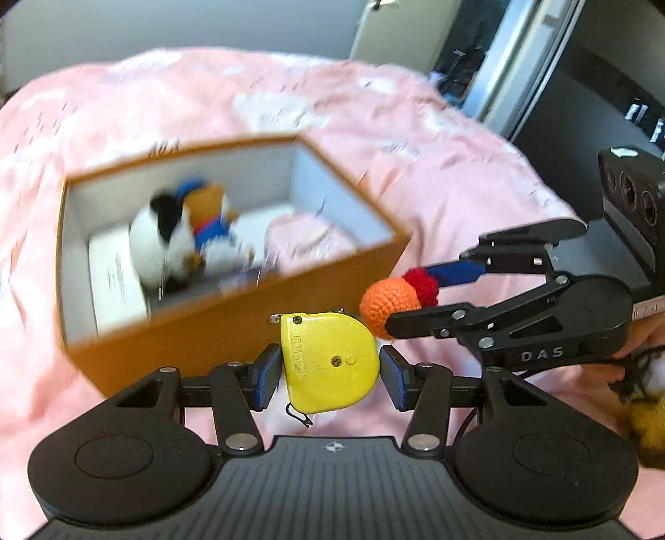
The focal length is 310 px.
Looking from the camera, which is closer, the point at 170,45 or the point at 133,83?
the point at 133,83

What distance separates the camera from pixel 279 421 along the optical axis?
22.4 cm

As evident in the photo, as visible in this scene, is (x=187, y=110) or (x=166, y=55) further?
(x=166, y=55)

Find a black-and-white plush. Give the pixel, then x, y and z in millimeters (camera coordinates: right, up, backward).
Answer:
(160, 243), at (-168, 33, -260)

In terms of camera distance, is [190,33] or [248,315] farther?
[190,33]

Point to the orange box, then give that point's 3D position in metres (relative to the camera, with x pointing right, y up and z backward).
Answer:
[233,328], at (-0.074, -0.036, -0.211)

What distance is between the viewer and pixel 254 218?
1.297 feet

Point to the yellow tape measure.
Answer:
(331, 362)

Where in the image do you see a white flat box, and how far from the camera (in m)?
(116, 287), 0.250 m

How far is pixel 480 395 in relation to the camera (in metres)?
0.086

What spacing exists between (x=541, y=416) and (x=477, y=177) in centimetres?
39.7

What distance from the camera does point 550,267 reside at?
6.21 inches

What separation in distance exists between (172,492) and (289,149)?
412 millimetres

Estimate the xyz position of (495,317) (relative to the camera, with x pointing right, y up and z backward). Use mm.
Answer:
(84, -21, -148)

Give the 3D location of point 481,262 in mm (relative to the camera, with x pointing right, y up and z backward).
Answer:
(106, 11, -209)

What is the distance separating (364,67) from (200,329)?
1188mm

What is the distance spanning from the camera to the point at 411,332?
182mm

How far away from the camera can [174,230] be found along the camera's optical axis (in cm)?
26.4

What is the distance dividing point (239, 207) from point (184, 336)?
0.259 metres

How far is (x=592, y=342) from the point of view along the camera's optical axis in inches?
4.27

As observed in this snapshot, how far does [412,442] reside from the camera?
61mm
